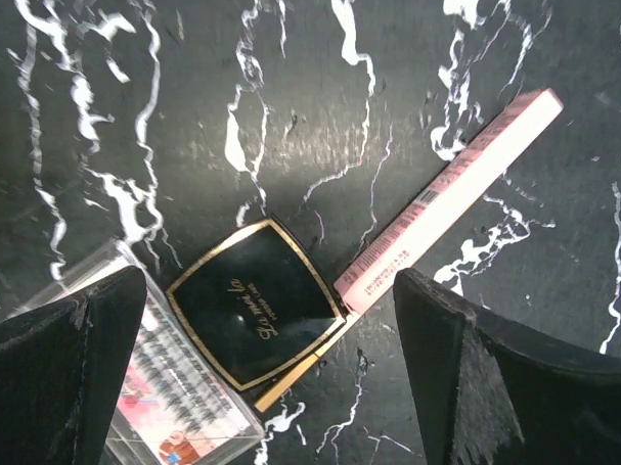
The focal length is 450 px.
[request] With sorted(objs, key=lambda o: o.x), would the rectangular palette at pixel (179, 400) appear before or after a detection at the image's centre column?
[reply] before
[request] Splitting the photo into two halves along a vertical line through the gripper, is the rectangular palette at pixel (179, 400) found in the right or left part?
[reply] left
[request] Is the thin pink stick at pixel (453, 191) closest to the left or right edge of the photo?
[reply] right
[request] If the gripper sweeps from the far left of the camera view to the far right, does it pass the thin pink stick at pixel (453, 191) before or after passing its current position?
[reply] after
